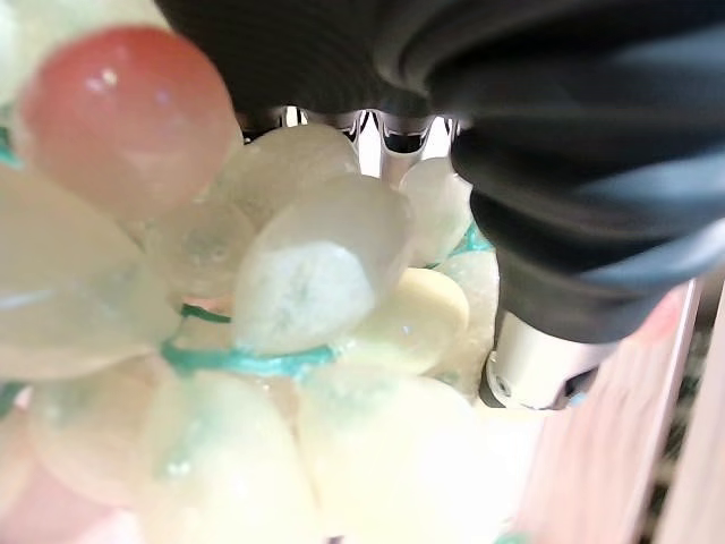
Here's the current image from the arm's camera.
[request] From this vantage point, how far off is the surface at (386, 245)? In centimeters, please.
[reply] approx. 8.7 cm
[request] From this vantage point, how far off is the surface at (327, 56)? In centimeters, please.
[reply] approx. 6.2 cm
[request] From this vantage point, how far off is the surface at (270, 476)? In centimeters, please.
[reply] approx. 7.9 cm
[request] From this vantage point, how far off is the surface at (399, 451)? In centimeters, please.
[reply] approx. 8.8 cm
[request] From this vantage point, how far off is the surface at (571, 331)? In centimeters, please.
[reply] approx. 6.3 cm
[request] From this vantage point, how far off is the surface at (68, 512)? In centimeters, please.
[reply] approx. 11.2 cm
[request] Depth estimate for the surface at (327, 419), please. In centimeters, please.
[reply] approx. 9.0 cm
